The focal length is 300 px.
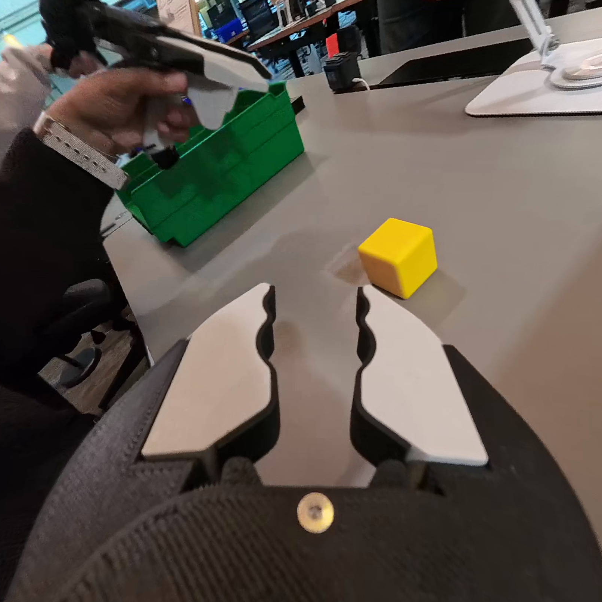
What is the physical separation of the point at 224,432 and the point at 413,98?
1.901ft

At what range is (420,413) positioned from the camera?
0.071 m

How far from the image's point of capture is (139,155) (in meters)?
0.554

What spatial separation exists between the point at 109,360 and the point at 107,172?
1681 millimetres

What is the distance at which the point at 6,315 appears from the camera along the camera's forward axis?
12.84 inches

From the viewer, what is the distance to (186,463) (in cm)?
6.3

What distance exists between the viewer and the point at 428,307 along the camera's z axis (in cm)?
22.1

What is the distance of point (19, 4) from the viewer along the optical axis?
4.725 meters

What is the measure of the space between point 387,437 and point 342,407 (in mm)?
140

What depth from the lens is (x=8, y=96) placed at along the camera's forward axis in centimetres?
47.6

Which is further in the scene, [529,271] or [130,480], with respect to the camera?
[529,271]

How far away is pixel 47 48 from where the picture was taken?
48.6 cm

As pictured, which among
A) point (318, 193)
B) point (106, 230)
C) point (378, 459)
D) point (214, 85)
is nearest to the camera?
point (378, 459)

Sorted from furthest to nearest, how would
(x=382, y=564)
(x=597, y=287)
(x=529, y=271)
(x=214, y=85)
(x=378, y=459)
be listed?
(x=214, y=85), (x=529, y=271), (x=597, y=287), (x=378, y=459), (x=382, y=564)

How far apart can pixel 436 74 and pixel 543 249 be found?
17.86 inches

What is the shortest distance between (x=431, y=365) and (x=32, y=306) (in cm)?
41.4

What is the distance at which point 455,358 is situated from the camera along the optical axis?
8.6 cm

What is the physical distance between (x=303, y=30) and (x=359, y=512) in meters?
3.028

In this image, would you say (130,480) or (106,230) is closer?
(130,480)

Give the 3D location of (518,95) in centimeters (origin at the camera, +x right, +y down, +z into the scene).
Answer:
(26.2, -24.5, 34.8)

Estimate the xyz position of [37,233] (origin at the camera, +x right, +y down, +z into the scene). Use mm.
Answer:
(-261, -66, 317)

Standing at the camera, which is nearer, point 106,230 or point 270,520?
point 270,520

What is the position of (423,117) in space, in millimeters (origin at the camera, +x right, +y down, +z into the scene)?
(177, -261, 424)
